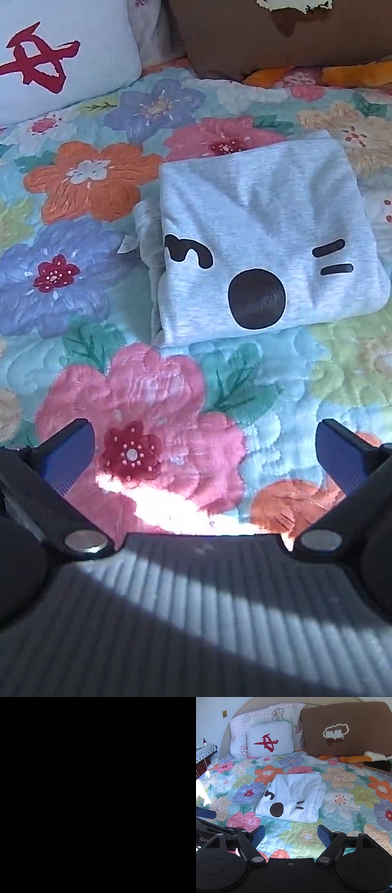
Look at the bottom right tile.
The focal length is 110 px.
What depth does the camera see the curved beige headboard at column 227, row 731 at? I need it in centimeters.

Roughly 83.9 centimeters from the viewpoint.

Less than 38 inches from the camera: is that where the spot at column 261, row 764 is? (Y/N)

Y

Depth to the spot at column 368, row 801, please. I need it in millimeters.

The camera is 366 millimeters from the spot at column 368, row 801.

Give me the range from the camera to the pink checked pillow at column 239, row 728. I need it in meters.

It's roughly 0.712 meters from the lens.

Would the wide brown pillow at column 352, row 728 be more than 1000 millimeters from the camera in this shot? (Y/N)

N

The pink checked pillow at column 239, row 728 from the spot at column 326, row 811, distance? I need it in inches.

~34.5 inches

